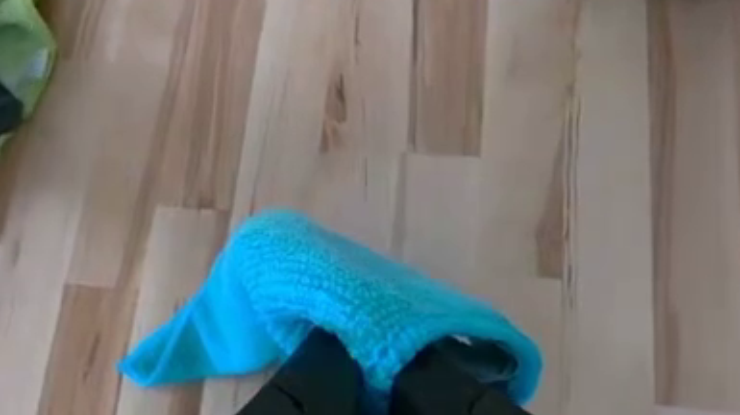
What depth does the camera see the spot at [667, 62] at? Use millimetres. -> approximately 361 millimetres
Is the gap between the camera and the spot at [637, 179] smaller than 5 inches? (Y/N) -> N
